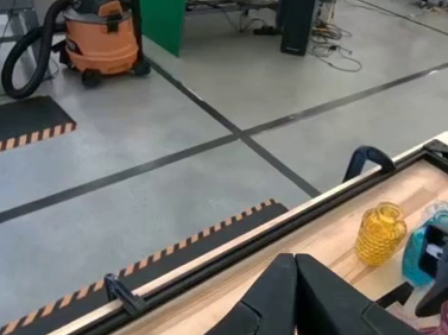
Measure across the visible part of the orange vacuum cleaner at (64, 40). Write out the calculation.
Real span ≈ 87.8 cm
Edges: (12, 49), (141, 28)
Apparent span = √((141 - 12)² + (49 - 28)²) = 131 px
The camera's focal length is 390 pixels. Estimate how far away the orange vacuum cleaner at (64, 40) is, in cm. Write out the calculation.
Depth = focal length × real span / apparent span = 390 × 87.8 / 131 = 261.4 cm
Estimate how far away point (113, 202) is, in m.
1.910
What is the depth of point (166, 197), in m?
1.990
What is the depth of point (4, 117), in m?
2.335
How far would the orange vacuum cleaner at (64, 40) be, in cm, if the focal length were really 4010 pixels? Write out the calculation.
Depth = focal length × real span / apparent span = 4010 × 87.8 / 131 = 2687.6 cm
